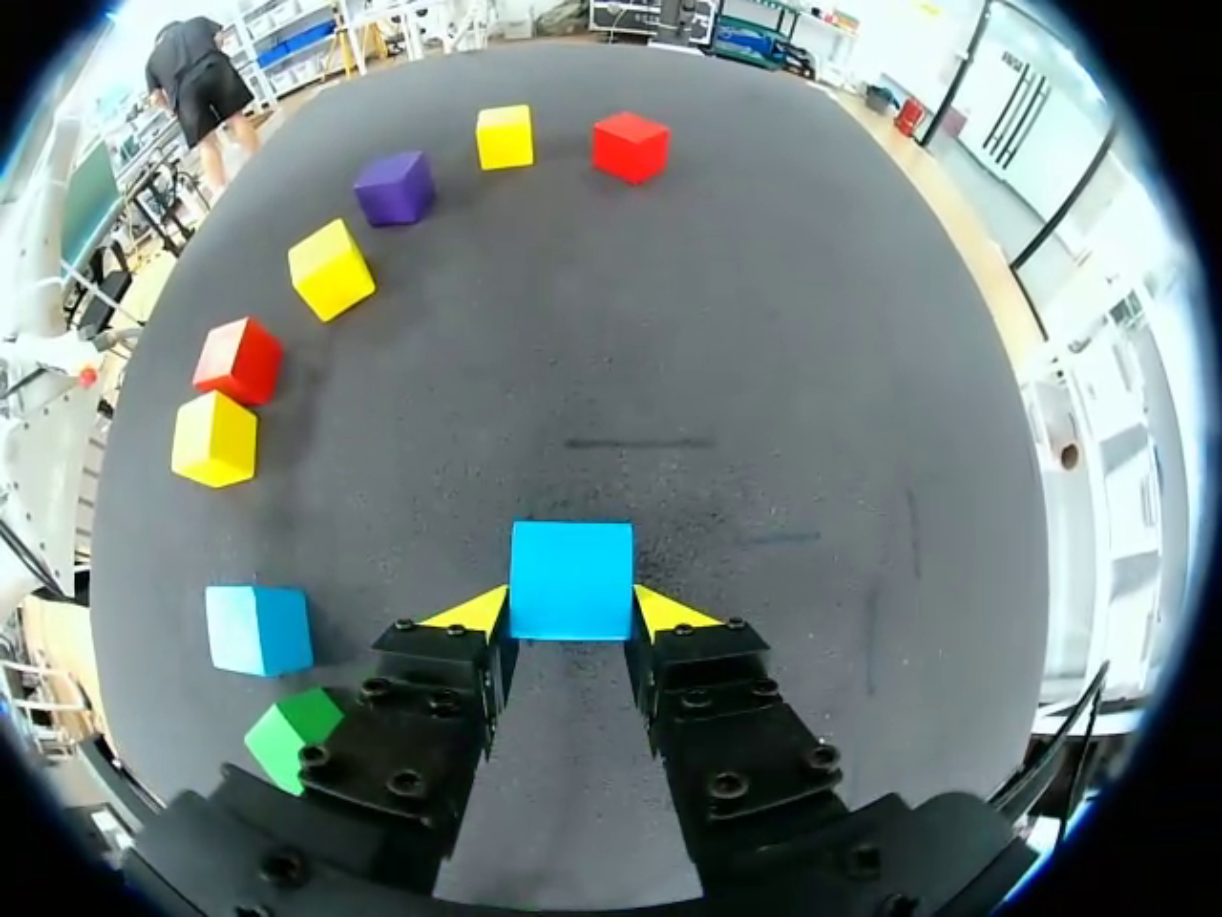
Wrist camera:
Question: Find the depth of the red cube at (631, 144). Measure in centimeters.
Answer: 16.5

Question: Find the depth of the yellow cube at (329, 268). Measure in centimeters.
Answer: 13.5

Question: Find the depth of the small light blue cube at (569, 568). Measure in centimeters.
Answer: 9.4

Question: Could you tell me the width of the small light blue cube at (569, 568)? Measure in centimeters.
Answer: 2.9

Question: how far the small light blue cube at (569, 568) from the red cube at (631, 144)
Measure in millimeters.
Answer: 199

